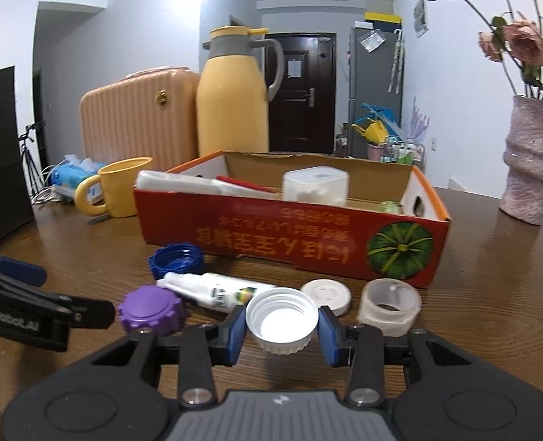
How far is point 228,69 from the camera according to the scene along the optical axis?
466 millimetres

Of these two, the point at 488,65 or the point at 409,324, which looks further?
the point at 488,65

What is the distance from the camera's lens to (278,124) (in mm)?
4605

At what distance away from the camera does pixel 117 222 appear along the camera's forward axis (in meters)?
0.396

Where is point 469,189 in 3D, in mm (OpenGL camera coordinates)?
(902, 162, -1077)

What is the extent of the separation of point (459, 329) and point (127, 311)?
265 millimetres

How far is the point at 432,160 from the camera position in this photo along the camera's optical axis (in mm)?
1626

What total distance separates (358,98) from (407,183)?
2663 millimetres

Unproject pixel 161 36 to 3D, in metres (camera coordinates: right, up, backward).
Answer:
(-1.165, 1.968, -2.386)

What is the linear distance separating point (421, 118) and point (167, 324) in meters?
2.260

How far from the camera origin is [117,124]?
0.529 meters

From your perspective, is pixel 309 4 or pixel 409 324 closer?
pixel 409 324

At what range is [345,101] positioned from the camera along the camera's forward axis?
416.0 cm

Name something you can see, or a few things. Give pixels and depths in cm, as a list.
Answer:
- red cardboard box (289,237): 25.8 cm
- white cap (282,319): 14.0 cm

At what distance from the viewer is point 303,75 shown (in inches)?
165.36

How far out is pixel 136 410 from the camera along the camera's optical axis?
1.75 inches

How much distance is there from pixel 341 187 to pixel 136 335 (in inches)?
9.27

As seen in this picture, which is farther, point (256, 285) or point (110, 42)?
point (110, 42)
